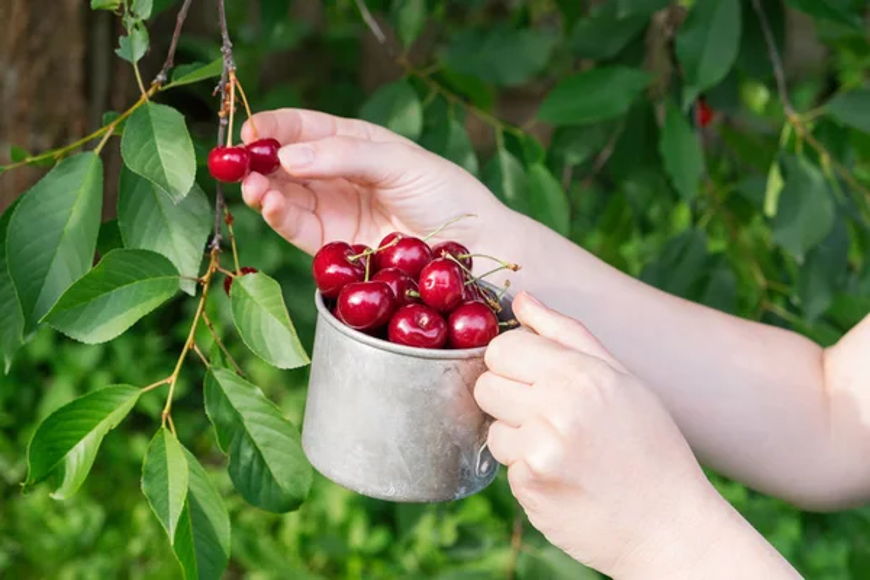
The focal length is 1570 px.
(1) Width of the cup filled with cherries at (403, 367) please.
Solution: 7.3 centimeters.
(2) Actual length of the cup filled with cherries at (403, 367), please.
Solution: 11.3 centimeters.
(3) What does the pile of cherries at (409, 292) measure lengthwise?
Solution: 8.9 centimeters.
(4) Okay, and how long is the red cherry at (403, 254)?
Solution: 2.6 centimeters.
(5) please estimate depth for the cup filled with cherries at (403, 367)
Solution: 65.5 centimeters.
